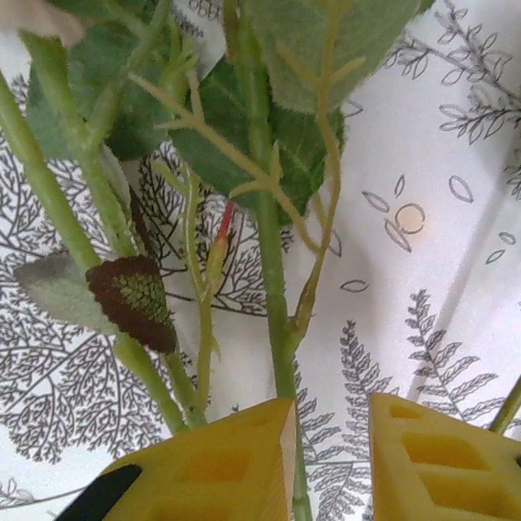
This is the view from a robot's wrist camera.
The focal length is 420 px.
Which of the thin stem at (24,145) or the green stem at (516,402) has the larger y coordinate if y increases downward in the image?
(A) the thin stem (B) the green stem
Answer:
B
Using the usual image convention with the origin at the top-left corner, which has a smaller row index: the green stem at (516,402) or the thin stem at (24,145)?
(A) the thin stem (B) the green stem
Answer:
A
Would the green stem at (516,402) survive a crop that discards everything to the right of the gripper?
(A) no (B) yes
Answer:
A
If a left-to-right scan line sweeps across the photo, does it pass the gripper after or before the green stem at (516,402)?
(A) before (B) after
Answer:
A
